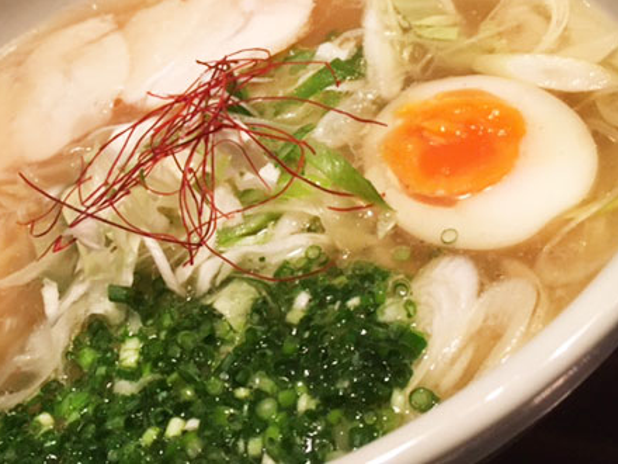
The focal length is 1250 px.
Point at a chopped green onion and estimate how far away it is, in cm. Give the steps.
Position in the image: (342, 175)
Endpoints: (308, 153), (389, 208)
Span in the image = sqrt((389 - 308)^2 + (208 - 153)^2) = 98 px
Real span: about 2.2 cm
Distance = focal length * real span / span in the image = 1250 * 2.2 / 98 = 28.1 cm
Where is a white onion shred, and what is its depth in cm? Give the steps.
Position in the image: (467, 321)
Endpoints: (413, 387), (509, 279)
Span in the image = sqrt((509 - 413)^2 + (387 - 279)^2) = 144 px
Real span: about 2.9 cm
Distance = focal length * real span / span in the image = 1250 * 2.9 / 144 = 25.2 cm
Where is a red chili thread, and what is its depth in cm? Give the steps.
Position in the image: (191, 156)
Endpoints: (31, 229), (337, 83)
Span in the image = sqrt((337 - 31)^2 + (229 - 83)^2) = 339 px
Real span: about 8.0 cm
Distance = focal length * real span / span in the image = 1250 * 8.0 / 339 = 29.5 cm
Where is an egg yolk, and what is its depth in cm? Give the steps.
Position in the image: (452, 144)
Endpoints: (386, 163), (524, 123)
Span in the image = sqrt((524 - 386)^2 + (163 - 123)^2) = 144 px
Real span: about 3.2 cm
Distance = focal length * real span / span in the image = 1250 * 3.2 / 144 = 27.8 cm
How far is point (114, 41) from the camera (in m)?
0.345
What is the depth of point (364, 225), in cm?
27.4
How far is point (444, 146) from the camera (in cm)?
27.8
